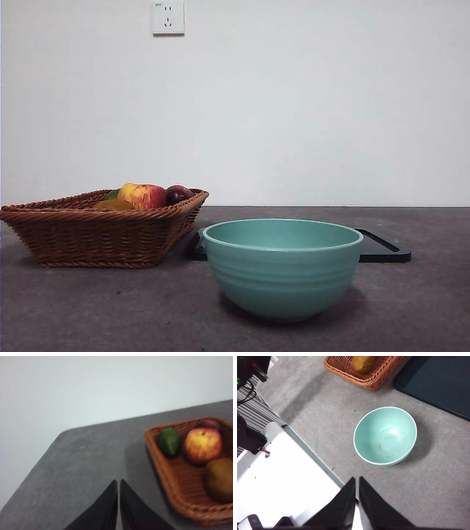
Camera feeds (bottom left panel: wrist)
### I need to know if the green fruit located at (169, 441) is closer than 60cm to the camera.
Yes

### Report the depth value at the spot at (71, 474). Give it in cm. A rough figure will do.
44cm

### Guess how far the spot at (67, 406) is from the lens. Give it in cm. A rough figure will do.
71cm

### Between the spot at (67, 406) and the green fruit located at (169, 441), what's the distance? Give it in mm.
490mm

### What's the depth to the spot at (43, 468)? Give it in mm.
495mm

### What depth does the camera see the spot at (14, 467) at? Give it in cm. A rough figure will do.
83cm

